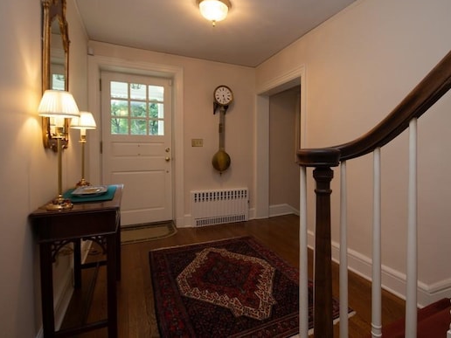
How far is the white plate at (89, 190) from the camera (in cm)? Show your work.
Opposite edges: (72, 191), (107, 189)
True span ≈ 24.9 cm
Span in pixels = sqrt((107 - 72)^2 + (191 - 189)^2) = 35 px
Focal length ≈ 240 px
Distance from the camera = focal length * true span / span in pixels = 240 * 24.9 / 35 = 170.7 cm
